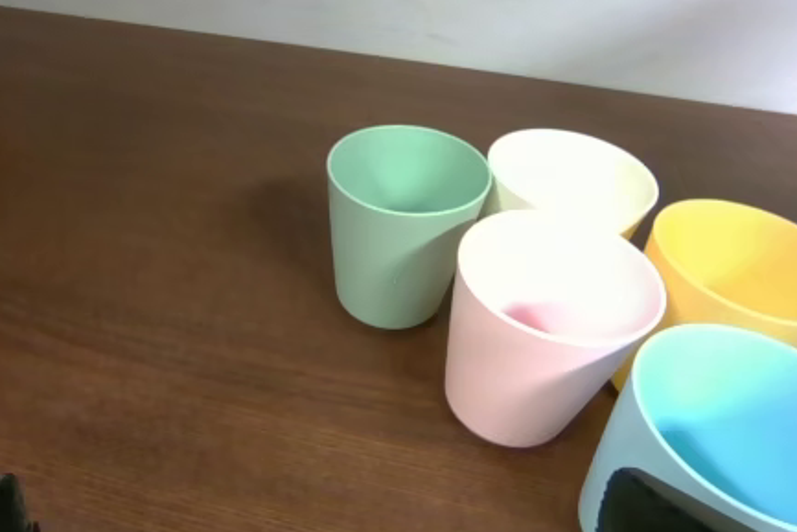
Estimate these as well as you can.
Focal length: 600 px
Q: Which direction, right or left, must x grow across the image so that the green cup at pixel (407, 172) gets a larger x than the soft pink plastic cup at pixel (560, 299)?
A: left
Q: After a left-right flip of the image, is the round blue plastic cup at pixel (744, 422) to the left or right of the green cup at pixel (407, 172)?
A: left
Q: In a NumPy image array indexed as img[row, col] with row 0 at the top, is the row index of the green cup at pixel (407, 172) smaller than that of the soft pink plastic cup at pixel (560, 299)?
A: yes
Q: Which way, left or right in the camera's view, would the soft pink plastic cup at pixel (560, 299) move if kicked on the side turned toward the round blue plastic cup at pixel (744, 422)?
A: left
